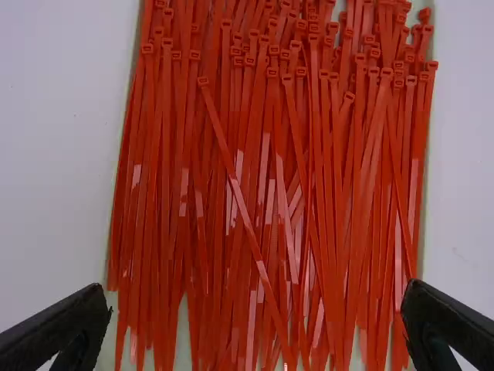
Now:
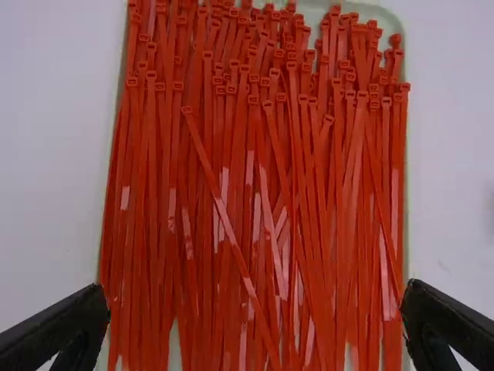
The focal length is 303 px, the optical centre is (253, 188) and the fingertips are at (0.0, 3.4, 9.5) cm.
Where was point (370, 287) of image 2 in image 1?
[383, 273]
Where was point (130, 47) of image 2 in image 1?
[146, 12]
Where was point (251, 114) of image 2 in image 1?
[269, 88]
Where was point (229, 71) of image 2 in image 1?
[248, 41]
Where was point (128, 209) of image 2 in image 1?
[139, 187]
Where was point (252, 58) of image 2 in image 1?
[272, 29]
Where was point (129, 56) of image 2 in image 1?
[145, 22]
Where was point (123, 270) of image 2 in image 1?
[133, 246]
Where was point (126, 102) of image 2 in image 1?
[141, 70]
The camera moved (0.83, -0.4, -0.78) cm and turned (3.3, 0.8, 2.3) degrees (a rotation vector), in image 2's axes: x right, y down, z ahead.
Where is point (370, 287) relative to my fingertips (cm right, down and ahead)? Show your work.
In image 1: (383, 273)
Lens distortion: small
With the camera's turn undone = (383, 273) rotated by (-3.3, -0.8, -2.3) degrees = (384, 286)
Shift in x = 384 - 370 = 14 px
Pixels from centre = 384 - 253 = 131 px
Depth = (focal length × move right - pixels from centre × move ahead) / shift = (303 × 0.83 - 131 × (-0.78)) / 14 = (251.49 - (-102.18)) / 14 = 353.67 / 14 = 25.3 cm
Right of the camera ≈ 9.9 cm
Down from the camera ≈ 8.4 cm
From the fingertips = (right, down, depth) - fingertips = (9.9, 8.4, 25.3) - (0.0, 3.4, 9.5) = (9.9, 5.0, 15.8) cm
Between the fingers? no
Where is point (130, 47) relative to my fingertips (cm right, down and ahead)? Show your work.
In image 1: (146, 12)
Lens distortion: small
With the camera's turn undone = (146, 12) rotated by (-3.3, -0.8, -2.3) degrees = (138, 38)
Shift in y = 38 - 47 = -9 px, too small to triangulate
Depth by eye ≈ 25.3 cm
Right of the camera ≈ -10.4 cm
Down from the camera ≈ -11.9 cm
From the fingertips = (right, down, depth) - fingertips = (-10.4, -11.9, 25.3) - (0.0, 3.4, 9.5) = (-10.4, -15.3, 15.8) cm
Between the fingers? no
